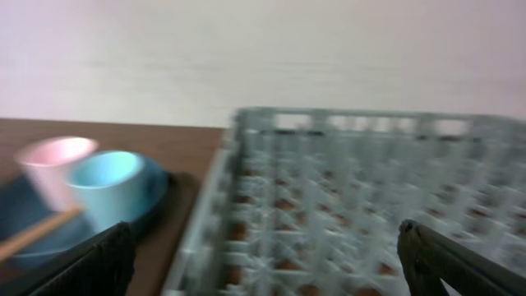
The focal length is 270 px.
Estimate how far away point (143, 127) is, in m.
0.632
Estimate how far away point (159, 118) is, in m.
0.641
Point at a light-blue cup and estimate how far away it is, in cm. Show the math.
Pixel: (113, 171)
Opposite edges: (101, 153), (137, 218)
Size in pixels = sqrt((137 - 101)^2 + (218 - 153)^2) = 74 px
Real size ≈ 9.4 cm
Distance from the camera = focal length * real size / size in pixels = 270 * 9.4 / 74 = 34.3 cm
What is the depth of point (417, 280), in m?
0.084
